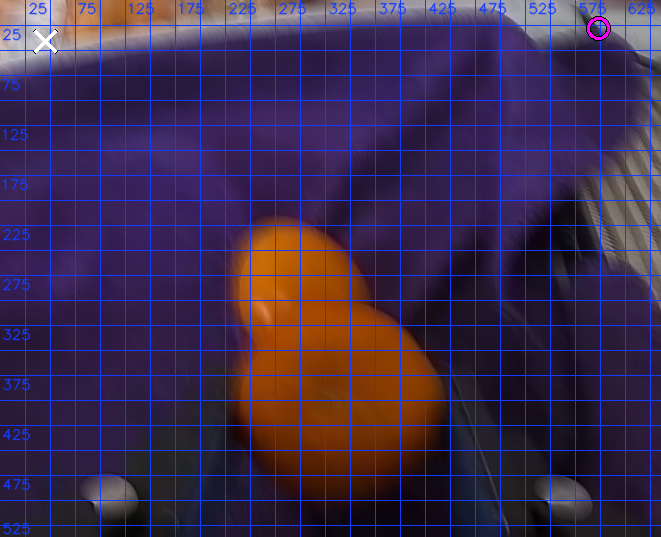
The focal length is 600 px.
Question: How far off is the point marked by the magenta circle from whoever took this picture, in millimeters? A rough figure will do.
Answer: approx. 216 millimeters

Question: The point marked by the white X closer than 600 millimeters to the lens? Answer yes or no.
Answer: yes

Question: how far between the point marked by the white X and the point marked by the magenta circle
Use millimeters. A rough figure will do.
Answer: approx. 285 millimeters

